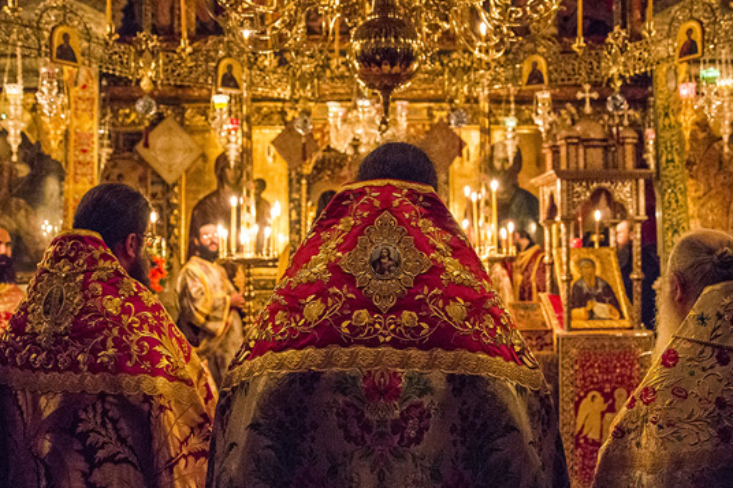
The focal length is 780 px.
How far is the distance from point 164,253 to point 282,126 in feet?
6.77

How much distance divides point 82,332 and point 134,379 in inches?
8.2

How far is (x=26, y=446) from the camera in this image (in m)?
2.39

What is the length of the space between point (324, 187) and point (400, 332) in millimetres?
7543

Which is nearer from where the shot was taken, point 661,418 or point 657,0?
point 661,418

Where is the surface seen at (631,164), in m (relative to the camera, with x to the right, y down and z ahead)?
(2.43, -0.73, 7.08)

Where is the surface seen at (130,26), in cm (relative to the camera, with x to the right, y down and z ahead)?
(-293, -271, 975)

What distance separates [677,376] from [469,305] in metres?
0.70

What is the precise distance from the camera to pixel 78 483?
2323mm

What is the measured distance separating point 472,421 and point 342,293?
453 mm

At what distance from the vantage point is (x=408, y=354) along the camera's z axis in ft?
6.32

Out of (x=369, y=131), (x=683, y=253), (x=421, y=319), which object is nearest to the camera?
(x=421, y=319)

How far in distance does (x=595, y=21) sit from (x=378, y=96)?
452cm

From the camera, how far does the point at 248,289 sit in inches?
229

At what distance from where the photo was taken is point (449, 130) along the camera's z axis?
367 inches

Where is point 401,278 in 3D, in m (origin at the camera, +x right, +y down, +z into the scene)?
(0.09, 0.09, 1.98)

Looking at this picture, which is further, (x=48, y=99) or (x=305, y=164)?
(x=305, y=164)

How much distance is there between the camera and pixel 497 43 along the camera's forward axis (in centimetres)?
508

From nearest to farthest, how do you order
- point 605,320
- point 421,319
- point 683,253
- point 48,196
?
point 421,319, point 683,253, point 605,320, point 48,196

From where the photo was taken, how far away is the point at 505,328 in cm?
202

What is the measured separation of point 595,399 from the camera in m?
5.81

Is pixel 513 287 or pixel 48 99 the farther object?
pixel 513 287

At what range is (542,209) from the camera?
6.67 metres
